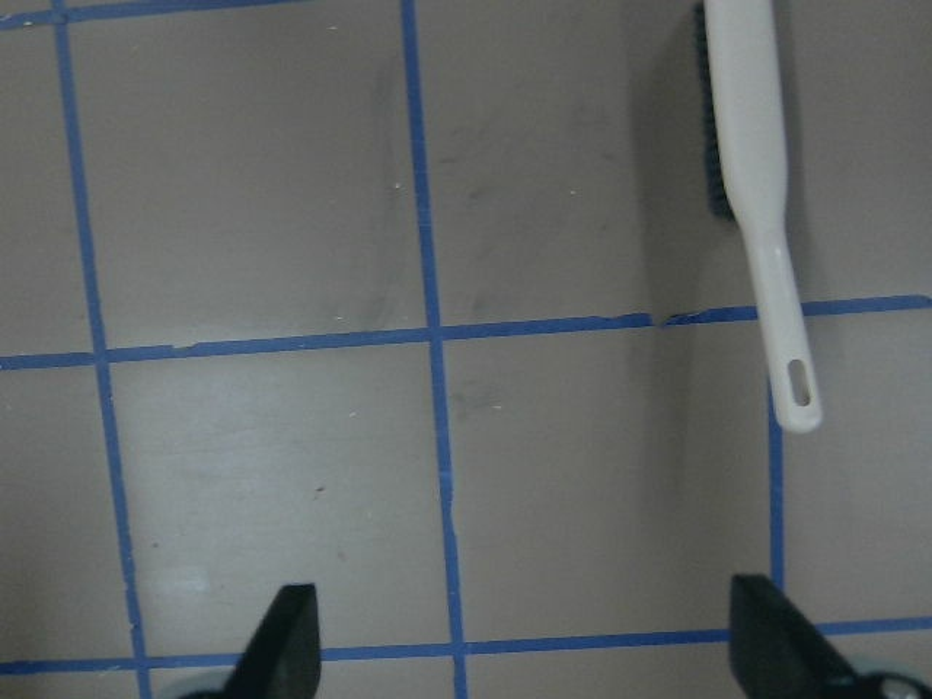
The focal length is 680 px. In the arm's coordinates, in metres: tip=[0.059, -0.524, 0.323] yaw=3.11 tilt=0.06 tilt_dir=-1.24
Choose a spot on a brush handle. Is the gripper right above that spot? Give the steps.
Brush handle: pixel (797, 404)
Going straight down, the gripper lands at: (500, 410)
Offset right in the image ≈ 0.171 m
Offset up in the image ≈ 0.012 m
Image right, in the arm's axes = (cos(yaw), sin(yaw)) = (cos(3.11), sin(3.11)) = (-1.000, 0.032)
Image up, in the arm's axes = (-sin(yaw), cos(yaw)) = (-0.032, -1.000)
Move = offset right × image right + offset up × image up = 0.171 × (-1.000, 0.032) + 0.012 × (-0.032, -1.000) = (-0.171, -0.007) m
Target = tip + move = (0.059, -0.524) + (-0.171, -0.007) = (-0.112, -0.531) m
Distance to move = √((-0.171)² + (-0.007)²) = 0.171 m
Lined up (within 0.02 m)? 0.171 ≥ 0.02, so no
